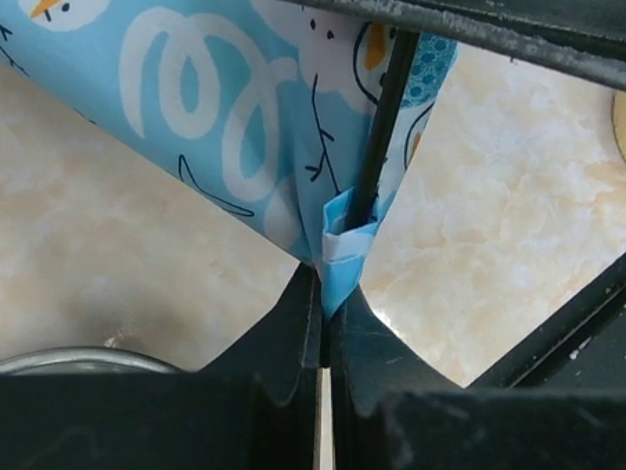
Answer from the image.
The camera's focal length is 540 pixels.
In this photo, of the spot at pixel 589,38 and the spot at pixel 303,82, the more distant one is the spot at pixel 303,82.
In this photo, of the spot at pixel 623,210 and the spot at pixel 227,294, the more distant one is the spot at pixel 623,210.
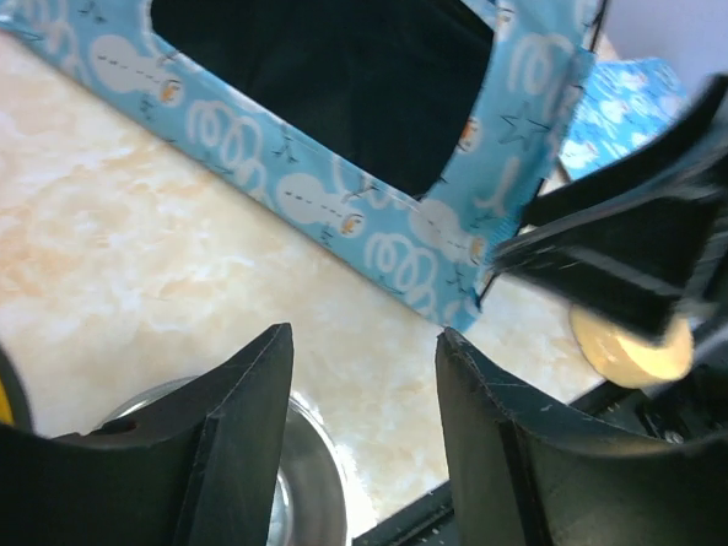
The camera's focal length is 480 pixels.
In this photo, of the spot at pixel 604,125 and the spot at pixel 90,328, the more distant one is the spot at pixel 604,125.
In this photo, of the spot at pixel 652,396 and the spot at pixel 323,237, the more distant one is the spot at pixel 652,396.
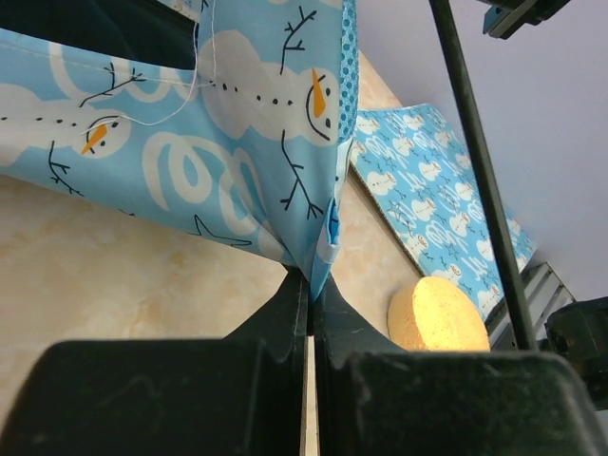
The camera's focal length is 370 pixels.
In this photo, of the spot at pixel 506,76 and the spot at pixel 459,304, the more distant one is the spot at pixel 506,76.
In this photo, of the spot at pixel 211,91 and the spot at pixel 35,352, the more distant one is the spot at pixel 35,352.
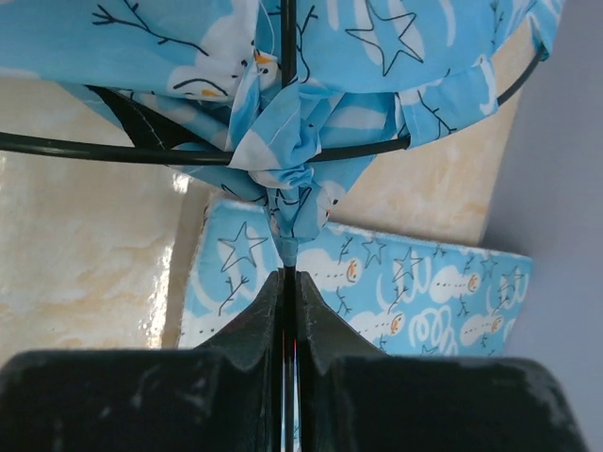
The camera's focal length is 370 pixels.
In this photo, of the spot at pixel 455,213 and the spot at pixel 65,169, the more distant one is the spot at pixel 455,213.
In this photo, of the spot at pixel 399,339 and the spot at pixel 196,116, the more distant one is the spot at pixel 399,339.
